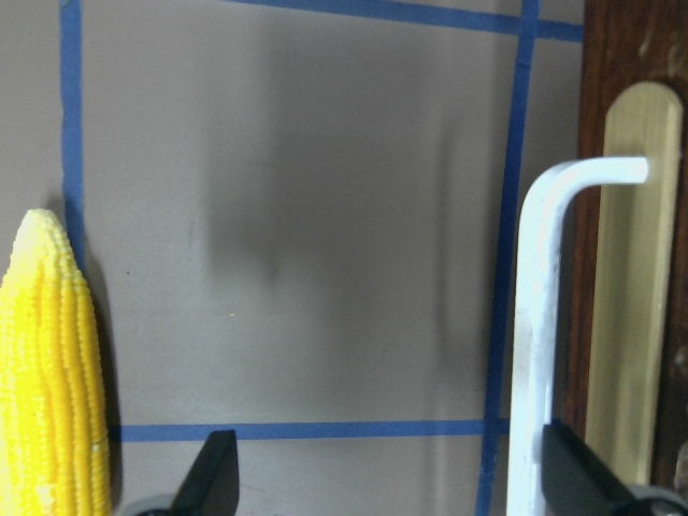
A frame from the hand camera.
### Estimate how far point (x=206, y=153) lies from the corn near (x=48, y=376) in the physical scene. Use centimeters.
13.3 cm.

